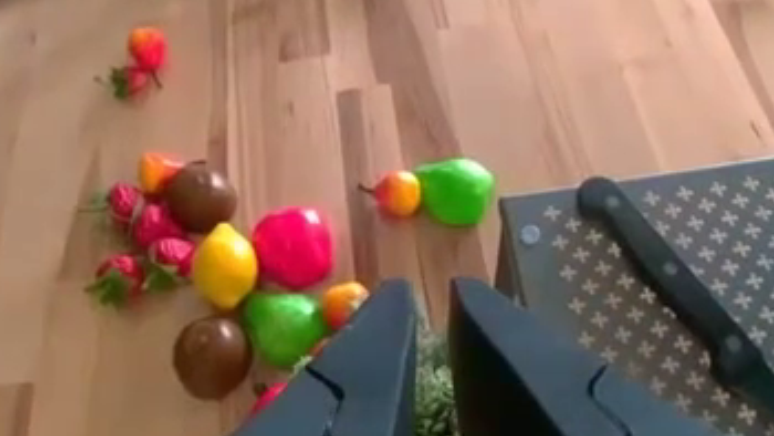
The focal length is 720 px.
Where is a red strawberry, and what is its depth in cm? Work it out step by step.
Position in the image: (116, 288)
Opposite edges: (97, 301), (138, 260)
Span in the image = √((138 - 97)² + (301 - 260)²) = 58 px
Actual span ≈ 4.1 cm
Depth = focal length × actual span / span in the image = 720 × 4.1 / 58 = 50.9 cm
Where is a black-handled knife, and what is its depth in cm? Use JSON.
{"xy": [744, 375], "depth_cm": 29.1}
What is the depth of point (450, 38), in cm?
58.8
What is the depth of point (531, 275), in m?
0.329
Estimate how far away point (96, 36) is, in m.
0.633
